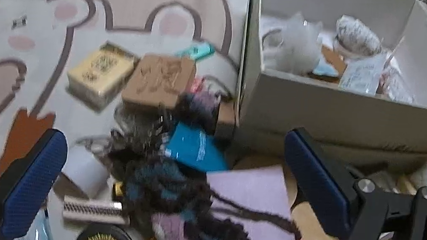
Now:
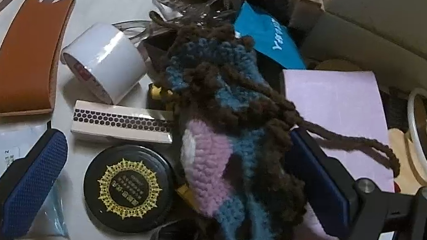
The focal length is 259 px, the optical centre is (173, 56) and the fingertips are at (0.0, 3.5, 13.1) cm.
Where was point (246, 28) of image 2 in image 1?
[178, 146]
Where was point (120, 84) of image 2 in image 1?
[93, 187]
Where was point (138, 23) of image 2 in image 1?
[104, 137]
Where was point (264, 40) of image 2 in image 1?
[191, 154]
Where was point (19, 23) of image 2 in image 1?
[14, 133]
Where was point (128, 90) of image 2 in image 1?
[99, 187]
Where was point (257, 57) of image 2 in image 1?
[185, 170]
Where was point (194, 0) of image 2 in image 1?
[144, 119]
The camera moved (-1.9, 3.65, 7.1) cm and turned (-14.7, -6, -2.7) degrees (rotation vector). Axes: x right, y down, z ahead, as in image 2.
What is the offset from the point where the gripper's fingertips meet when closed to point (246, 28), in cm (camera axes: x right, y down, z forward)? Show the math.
Same point in image 1: (178, 146)
Lens distortion: too large to triangulate
Estimated depth: about 14.3 cm
Right of the camera: about 4.2 cm
Down from the camera: about -1.6 cm
Offset = (right, down, depth) - fingertips = (4.2, -1.6, 14.3) - (0.0, 3.5, 13.1) = (4.2, -5.1, 1.2) cm
Between the fingers? no
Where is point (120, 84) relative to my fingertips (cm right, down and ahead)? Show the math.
Same point in image 1: (93, 187)
Lens distortion: too large to triangulate
Estimated depth: about 13.7 cm
Right of the camera = (x - centre x) * depth / focal length = (120 - 173) * 13.7 / 259 = -2.8 cm
Down from the camera = (y - centre y) * depth / focal length = (84 - 56) * 13.7 / 259 = 1.5 cm
Offset = (right, down, depth) - fingertips = (-2.8, 1.5, 13.7) - (0.0, 3.5, 13.1) = (-2.8, -2.0, 0.6) cm
Between the fingers? maybe
